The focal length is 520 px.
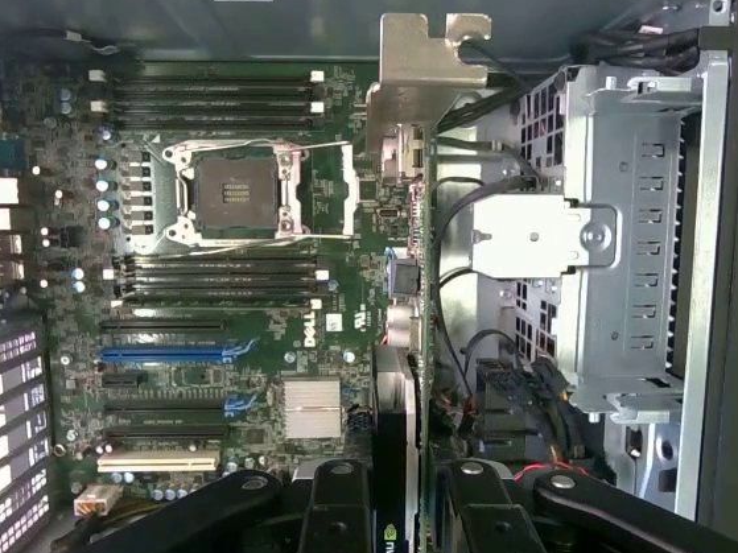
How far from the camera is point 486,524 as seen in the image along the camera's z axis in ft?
0.277

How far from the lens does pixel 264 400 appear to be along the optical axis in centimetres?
39.0

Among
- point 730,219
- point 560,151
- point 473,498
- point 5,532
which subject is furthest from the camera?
point 5,532

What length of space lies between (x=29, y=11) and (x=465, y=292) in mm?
318

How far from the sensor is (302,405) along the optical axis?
385 mm

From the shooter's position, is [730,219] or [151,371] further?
[151,371]

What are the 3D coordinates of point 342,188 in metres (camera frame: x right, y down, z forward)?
(-0.019, -0.063, 0.373)

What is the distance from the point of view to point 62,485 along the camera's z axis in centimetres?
39.4

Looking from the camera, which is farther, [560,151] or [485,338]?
[485,338]

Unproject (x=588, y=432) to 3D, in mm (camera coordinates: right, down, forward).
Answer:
(133, 94, 312)

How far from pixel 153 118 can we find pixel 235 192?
0.249 ft

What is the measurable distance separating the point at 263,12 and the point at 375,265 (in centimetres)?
18.1

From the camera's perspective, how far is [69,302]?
378mm

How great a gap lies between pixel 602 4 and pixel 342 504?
0.255 meters

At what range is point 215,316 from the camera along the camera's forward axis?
381 millimetres

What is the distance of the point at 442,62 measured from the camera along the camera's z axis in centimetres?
11.3

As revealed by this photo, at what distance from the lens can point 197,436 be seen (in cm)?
39.1

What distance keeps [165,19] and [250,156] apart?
103 millimetres

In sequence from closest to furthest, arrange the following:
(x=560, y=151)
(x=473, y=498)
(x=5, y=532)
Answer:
(x=473, y=498)
(x=560, y=151)
(x=5, y=532)

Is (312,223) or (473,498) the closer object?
(473,498)

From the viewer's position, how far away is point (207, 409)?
38.9 centimetres

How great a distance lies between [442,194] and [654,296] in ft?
0.513

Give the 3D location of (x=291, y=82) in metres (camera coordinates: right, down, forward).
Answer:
(-0.054, -0.135, 0.360)
